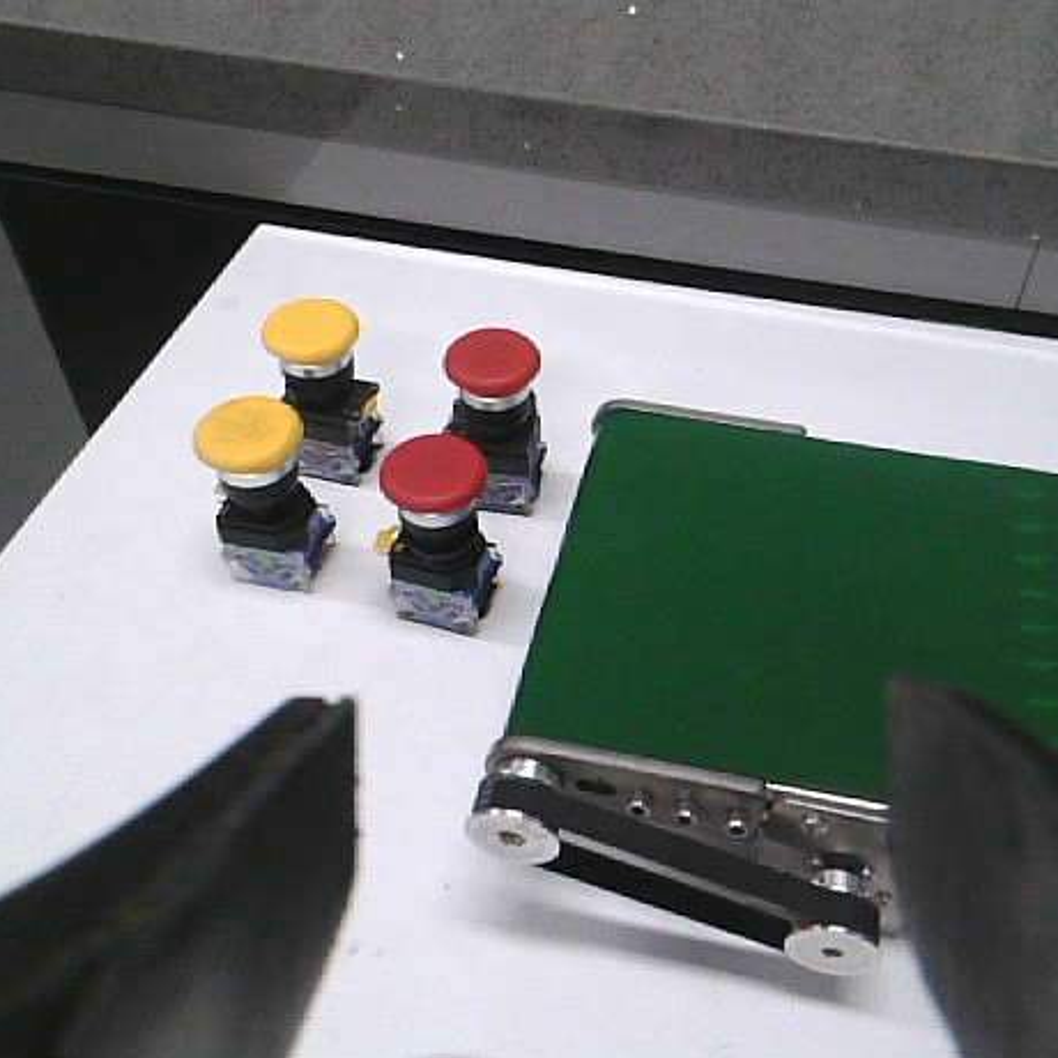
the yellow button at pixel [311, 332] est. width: 3.7 cm
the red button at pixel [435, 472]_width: 3.7 cm
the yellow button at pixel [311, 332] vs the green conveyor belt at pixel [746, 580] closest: The green conveyor belt
